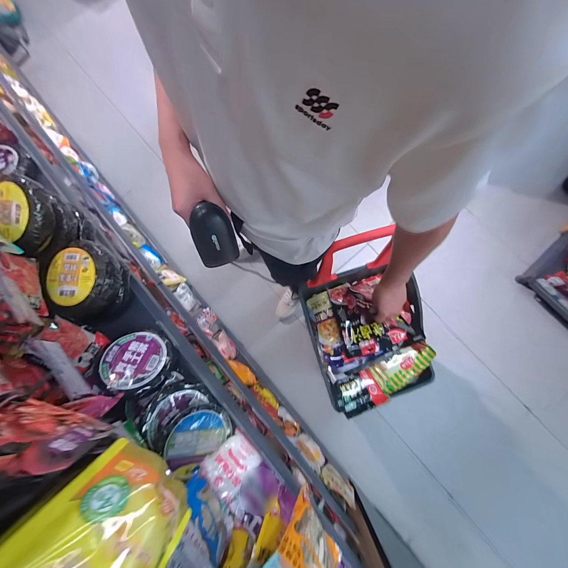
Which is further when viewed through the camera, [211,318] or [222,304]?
[222,304]

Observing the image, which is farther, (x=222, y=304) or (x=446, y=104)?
(x=222, y=304)

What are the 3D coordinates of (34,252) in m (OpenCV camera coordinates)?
(-0.659, -0.084, 0.691)

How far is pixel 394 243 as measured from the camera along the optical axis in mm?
518

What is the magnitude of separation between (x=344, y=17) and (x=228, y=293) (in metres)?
1.42

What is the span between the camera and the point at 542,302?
1.41 m

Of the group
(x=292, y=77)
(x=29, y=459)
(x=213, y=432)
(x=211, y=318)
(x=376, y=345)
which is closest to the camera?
(x=292, y=77)

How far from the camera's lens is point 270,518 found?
50.9 centimetres

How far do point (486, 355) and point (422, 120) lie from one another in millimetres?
1760

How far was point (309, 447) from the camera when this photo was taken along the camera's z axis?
120.2 cm

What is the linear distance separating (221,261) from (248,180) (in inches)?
5.56

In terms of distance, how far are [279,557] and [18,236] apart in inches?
36.29

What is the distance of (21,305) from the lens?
0.40m

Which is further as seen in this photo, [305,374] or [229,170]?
[305,374]

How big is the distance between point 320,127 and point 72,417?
443 millimetres

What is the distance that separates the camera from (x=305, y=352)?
4.780 ft

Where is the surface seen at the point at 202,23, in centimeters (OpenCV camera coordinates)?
(-5.9, -19.0, 19.1)

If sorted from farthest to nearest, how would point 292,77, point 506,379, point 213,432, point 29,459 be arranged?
1. point 506,379
2. point 213,432
3. point 29,459
4. point 292,77

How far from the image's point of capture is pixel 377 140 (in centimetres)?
20.1

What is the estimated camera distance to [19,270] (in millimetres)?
619

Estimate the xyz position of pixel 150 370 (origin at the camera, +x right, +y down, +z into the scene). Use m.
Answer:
(-0.370, 0.240, 0.724)

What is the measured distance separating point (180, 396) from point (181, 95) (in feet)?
2.31

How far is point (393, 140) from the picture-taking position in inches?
7.60
